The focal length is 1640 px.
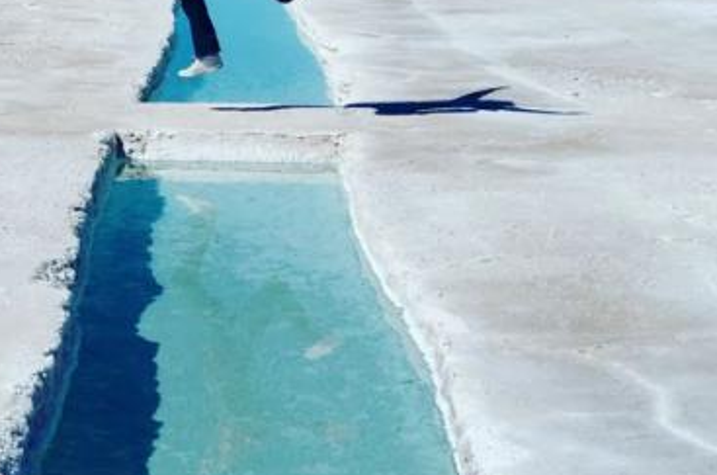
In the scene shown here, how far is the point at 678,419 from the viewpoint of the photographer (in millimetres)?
3477

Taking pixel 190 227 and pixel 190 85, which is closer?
pixel 190 227

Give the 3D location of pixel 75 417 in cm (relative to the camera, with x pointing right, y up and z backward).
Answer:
(-63, -40, -362)

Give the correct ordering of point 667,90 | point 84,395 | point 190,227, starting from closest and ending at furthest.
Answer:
point 84,395
point 190,227
point 667,90

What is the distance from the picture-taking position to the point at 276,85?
8139mm

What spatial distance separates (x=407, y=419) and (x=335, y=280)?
1.10 m

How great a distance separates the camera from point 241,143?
6.17m

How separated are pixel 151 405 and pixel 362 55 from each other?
4.72 metres

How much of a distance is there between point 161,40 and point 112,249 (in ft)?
11.7

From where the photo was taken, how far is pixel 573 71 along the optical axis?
791 cm

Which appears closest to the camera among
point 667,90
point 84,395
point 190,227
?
point 84,395

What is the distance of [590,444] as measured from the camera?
10.9 ft

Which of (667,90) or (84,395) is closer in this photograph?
(84,395)

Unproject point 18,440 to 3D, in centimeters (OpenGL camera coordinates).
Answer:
(-66, -39, -316)

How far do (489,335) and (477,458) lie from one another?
0.74 metres

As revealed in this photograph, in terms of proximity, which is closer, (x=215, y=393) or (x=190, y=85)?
(x=215, y=393)

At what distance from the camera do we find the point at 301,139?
20.3 feet

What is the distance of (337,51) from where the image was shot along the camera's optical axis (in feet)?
27.5

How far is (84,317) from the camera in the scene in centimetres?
436

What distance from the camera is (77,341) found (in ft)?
13.5

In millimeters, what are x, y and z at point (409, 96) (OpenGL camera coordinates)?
(220, 610, -7098)

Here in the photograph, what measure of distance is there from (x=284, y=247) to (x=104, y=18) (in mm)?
4497

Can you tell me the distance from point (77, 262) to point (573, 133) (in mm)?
2556
